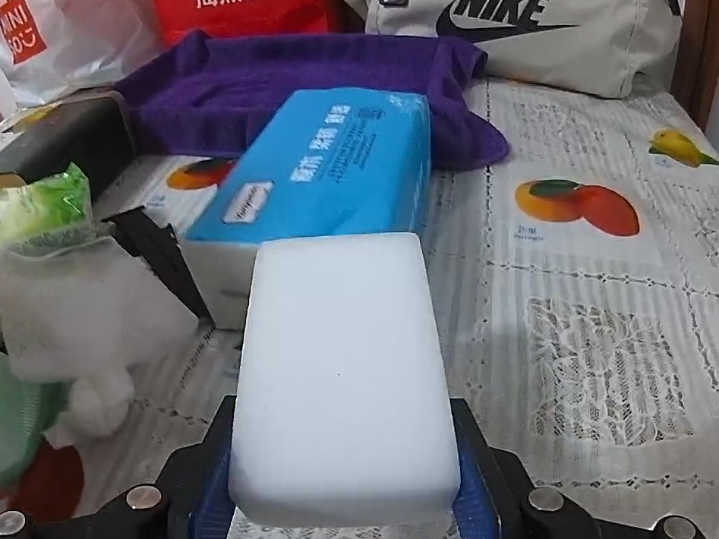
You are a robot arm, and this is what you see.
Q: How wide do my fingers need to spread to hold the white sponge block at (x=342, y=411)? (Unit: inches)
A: Maybe 1.9 in.
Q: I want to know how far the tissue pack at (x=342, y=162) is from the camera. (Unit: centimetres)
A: The camera is 20.4 cm from the tissue pack at (x=342, y=162).
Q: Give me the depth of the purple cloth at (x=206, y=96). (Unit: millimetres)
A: Roughly 421 mm.
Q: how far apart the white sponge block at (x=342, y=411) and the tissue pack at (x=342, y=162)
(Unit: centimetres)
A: Close to 13.3 cm.
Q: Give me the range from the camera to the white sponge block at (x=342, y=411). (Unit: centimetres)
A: Somewhere near 10.1 cm.
